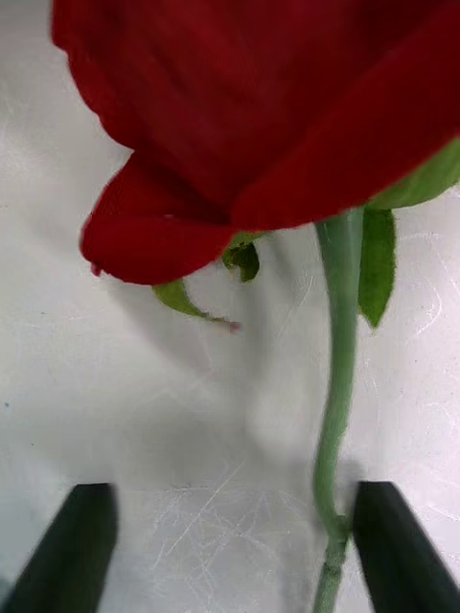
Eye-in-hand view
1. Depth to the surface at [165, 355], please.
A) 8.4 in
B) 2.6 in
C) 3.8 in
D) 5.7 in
C
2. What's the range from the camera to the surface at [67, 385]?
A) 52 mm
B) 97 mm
B
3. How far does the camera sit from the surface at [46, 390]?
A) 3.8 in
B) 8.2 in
A
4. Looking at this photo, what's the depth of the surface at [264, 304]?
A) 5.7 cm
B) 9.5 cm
B
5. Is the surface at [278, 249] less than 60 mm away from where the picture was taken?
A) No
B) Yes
A
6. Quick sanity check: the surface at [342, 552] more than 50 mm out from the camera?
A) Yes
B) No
A
